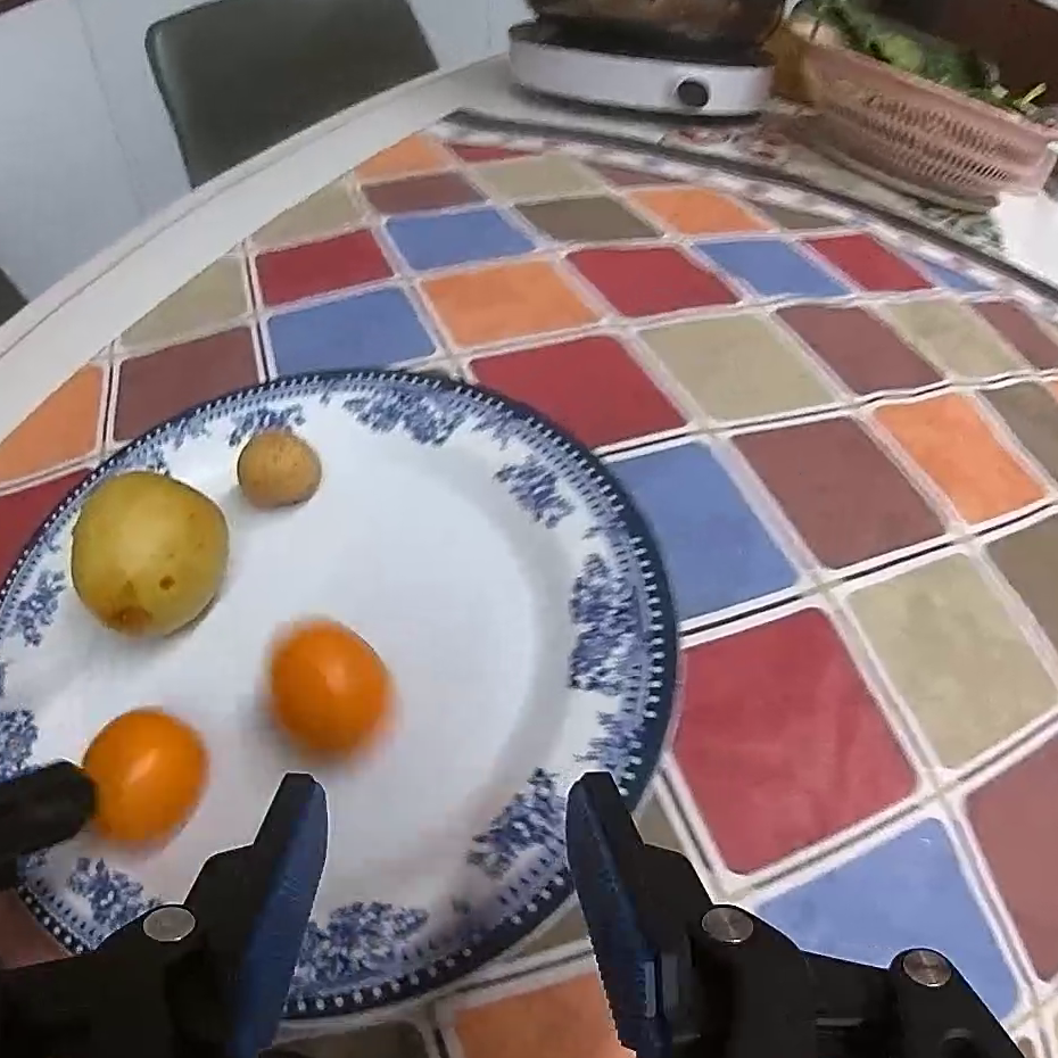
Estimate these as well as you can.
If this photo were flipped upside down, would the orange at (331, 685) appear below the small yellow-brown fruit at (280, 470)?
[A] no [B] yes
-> A
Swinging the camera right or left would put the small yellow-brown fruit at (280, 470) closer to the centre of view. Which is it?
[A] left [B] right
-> A
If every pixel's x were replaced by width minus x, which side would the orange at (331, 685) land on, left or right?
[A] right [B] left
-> A
